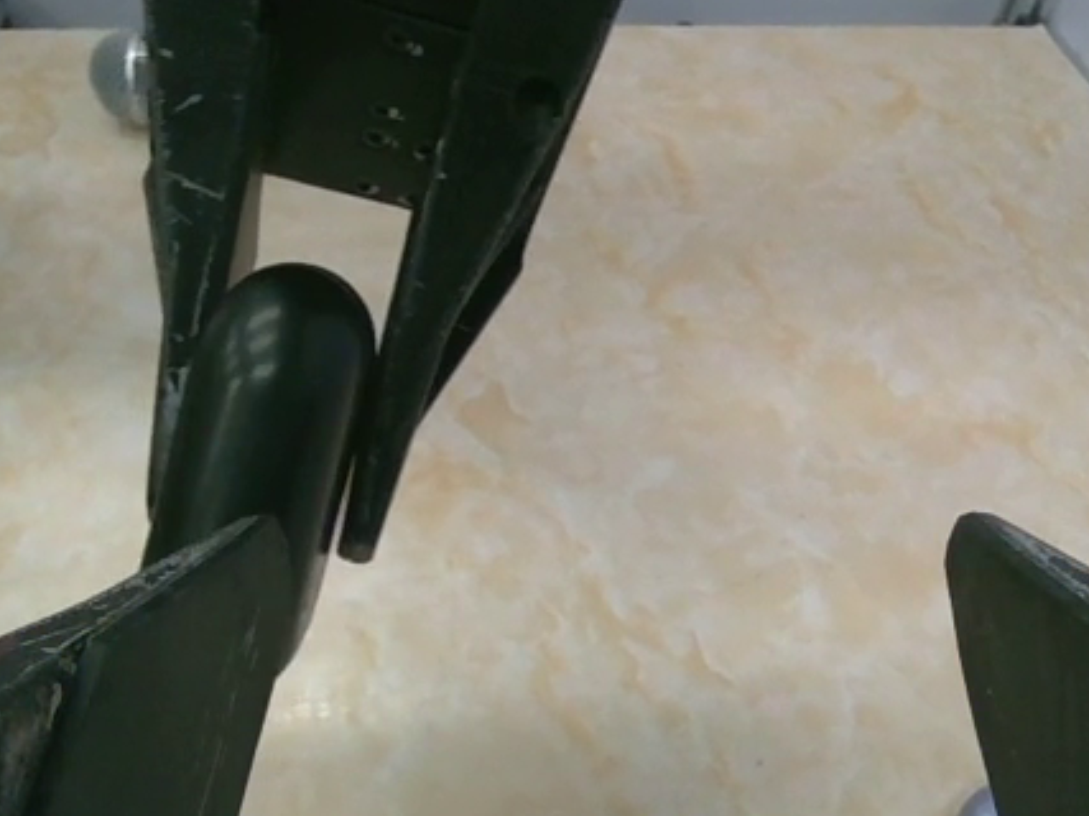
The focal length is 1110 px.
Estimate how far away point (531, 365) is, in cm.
51.9
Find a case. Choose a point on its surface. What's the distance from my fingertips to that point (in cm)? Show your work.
Where the fingertips would meet: at (618, 545), depth ≈ 14.9 cm
Case: at (261, 396), depth ≈ 15.3 cm
Ahead = object depth - fingertip depth = 15.3 - 14.9 = 0.4 cm
Right of the fingertips ≈ -5.0 cm
Down from the fingertips ≈ -2.0 cm
Total distance = sqrt(ahead^2 + right^2 + down^2) = sqrt(0.4^2 + (-5.0)^2 + (-2.0)^2) = 5.4 cm
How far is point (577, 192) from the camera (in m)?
0.61
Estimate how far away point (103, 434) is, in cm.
46.0
